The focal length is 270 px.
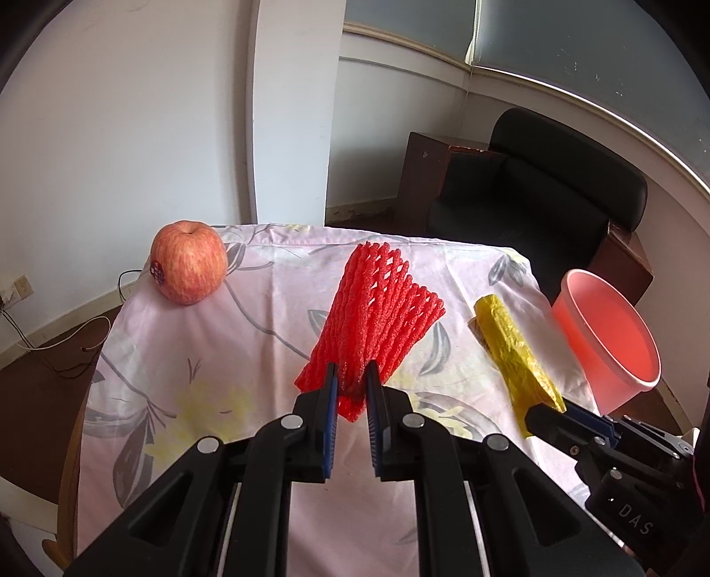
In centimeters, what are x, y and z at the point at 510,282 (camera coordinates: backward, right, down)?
(-31.7, 20.8, -2.4)

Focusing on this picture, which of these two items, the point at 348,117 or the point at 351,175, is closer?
the point at 348,117

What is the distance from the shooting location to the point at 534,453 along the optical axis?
16.4 centimetres

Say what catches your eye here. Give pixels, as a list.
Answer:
- red foam fruit net (377, 315)

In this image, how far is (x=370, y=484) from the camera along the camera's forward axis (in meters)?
0.150

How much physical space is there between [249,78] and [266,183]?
1.193 feet

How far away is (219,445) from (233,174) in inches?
37.93

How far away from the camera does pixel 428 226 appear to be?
890 mm

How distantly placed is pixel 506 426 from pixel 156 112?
3.398 feet

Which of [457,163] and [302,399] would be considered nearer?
[302,399]

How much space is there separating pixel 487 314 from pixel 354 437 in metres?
0.121

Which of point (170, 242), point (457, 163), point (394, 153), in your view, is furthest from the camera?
point (394, 153)

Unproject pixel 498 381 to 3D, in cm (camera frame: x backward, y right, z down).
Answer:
(-21.8, 13.3, 7.3)

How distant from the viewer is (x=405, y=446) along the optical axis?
7.2 centimetres

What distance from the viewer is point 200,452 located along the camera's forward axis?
0.199ft

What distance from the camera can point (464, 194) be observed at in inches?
36.23

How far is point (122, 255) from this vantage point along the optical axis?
722 millimetres

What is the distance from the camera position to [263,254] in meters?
0.298
